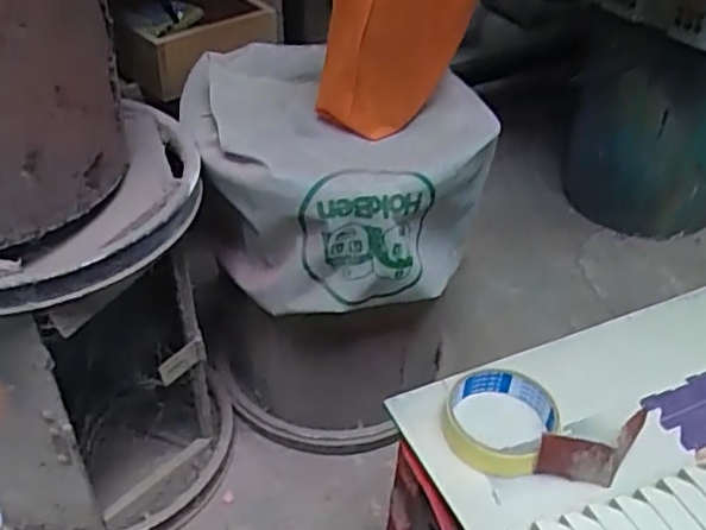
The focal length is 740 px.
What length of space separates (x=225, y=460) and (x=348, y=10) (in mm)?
518

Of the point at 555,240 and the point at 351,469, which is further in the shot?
the point at 555,240

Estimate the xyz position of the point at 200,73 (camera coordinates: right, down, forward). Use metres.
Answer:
(-0.156, -0.196, 0.760)

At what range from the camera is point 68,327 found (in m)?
0.600

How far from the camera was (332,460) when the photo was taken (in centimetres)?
88.3

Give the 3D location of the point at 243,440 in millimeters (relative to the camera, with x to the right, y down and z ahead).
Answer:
(-136, 216, 920)

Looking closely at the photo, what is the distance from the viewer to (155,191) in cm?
64.0

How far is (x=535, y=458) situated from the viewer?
513mm

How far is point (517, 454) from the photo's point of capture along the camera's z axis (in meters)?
0.525

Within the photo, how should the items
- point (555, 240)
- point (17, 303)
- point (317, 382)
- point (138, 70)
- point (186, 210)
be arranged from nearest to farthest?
point (17, 303) → point (186, 210) → point (138, 70) → point (317, 382) → point (555, 240)

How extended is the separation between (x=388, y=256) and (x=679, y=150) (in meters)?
0.608

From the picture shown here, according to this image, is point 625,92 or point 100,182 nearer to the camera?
point 100,182

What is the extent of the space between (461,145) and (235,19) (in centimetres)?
29.0

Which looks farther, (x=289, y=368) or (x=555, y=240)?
(x=555, y=240)

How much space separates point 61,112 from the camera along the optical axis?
561 mm

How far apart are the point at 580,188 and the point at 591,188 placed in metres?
0.028

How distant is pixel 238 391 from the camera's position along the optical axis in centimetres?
92.0

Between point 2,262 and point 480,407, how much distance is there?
0.377 meters

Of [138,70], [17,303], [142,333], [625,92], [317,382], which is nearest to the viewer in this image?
[17,303]

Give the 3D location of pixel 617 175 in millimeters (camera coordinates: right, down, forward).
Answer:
(401, -136, 1129)

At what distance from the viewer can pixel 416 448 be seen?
21.88 inches

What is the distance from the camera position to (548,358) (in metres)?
0.617

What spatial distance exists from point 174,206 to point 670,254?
838 mm
